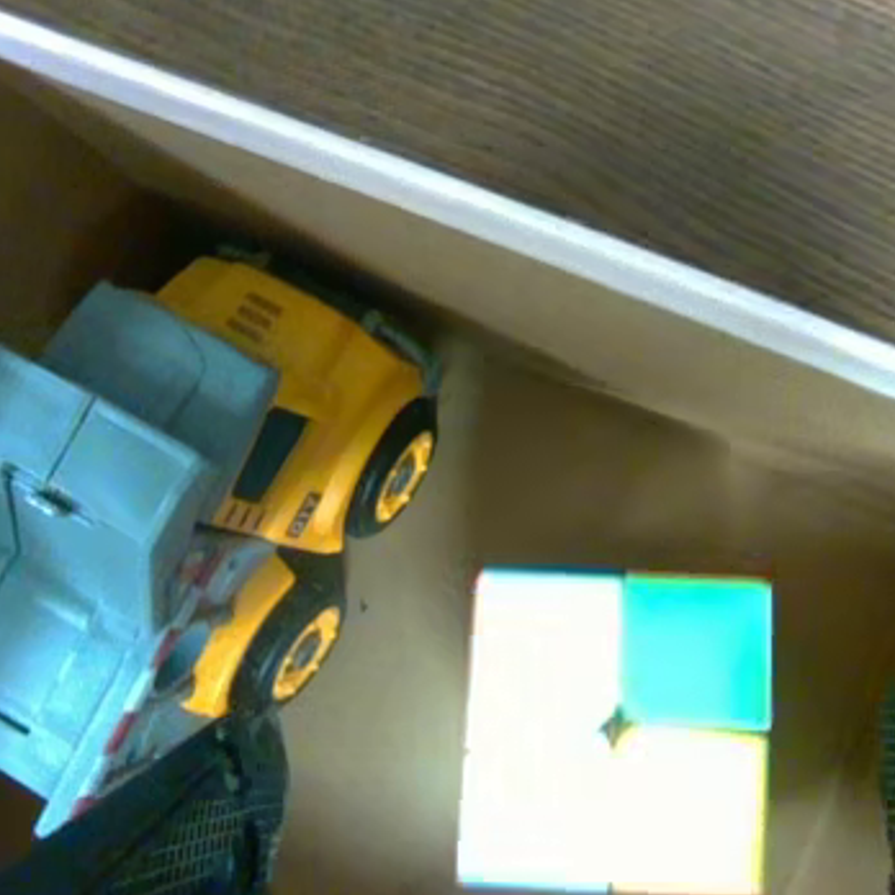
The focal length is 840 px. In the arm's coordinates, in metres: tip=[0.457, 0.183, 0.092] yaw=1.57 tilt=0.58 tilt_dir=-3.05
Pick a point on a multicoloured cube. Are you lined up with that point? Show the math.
Multicoloured cube: pixel (621, 669)
Spot straight below the gripper: (575, 686)
Gap right in the picture ≈ 0.007 m
Gap up in the picture ≈ 0.002 m
Picture right, in the arm's axes = (cos(yaw), sin(yaw)) = (cos(1.57), sin(1.57)) = (0.001, 1.000)
Picture up, in the arm's axes = (-sin(yaw), cos(yaw)) = (-1.000, 0.001)
Move = gap right × picture right + gap up × picture up = 0.007 × (0.001, 1.000) + 0.002 × (-1.000, 0.001) = (-0.002, 0.007) m
Target = tip + move = (0.457, 0.183) + (-0.002, 0.007) = (0.455, 0.190) m
Length of the move = √((-0.002)² + 0.007²) = 0.007 m
Lined up (within 0.02 m)? 0.007 < 0.02, so yes
